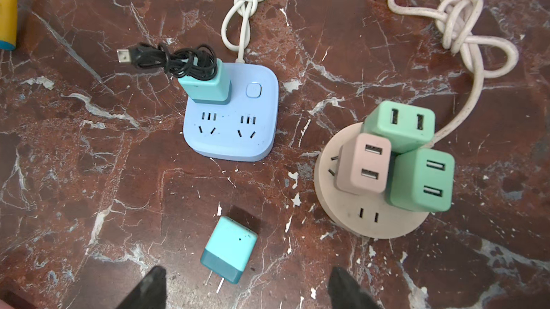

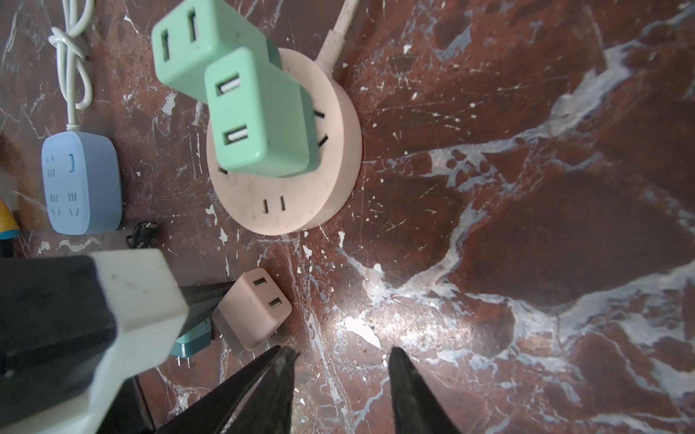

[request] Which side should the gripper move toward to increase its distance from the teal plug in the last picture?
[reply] right
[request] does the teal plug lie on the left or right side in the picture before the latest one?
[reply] right
